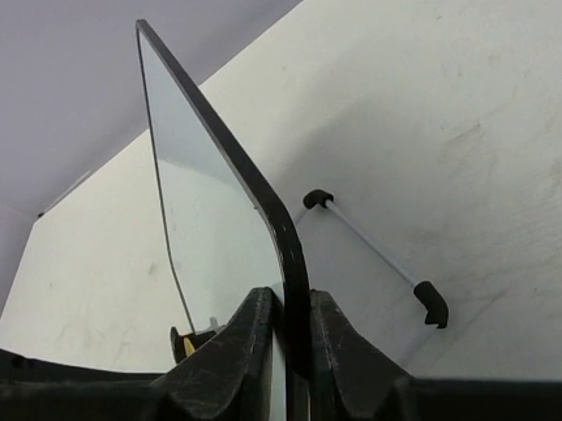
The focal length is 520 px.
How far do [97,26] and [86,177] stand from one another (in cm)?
32.9

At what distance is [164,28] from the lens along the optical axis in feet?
2.144

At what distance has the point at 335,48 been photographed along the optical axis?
463mm

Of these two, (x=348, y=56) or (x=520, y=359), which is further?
(x=348, y=56)

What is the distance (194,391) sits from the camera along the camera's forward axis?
2.94 inches

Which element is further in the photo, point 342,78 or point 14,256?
point 14,256

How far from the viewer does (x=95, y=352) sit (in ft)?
1.780

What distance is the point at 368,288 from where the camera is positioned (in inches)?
12.06

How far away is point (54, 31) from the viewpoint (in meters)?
0.667

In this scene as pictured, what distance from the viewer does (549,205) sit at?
0.247 metres

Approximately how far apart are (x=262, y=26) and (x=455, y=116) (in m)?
0.379

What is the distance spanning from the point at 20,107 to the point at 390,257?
69.5 centimetres

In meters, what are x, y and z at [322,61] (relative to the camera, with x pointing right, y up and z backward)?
(0.038, 0.134, -0.468)

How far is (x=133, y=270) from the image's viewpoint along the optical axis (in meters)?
0.563

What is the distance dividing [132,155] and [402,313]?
54.7 centimetres

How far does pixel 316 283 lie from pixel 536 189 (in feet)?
0.488

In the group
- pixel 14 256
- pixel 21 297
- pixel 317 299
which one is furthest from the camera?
pixel 14 256

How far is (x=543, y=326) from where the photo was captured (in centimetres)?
22.3

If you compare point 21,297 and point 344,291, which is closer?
point 344,291

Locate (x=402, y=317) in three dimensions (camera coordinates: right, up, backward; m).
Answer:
(0.067, -0.059, -0.279)

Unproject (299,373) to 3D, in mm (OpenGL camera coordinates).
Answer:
(5, -45, -140)

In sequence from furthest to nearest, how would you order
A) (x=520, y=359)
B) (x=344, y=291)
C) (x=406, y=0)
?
(x=406, y=0), (x=344, y=291), (x=520, y=359)

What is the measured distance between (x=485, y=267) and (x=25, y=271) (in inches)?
32.23
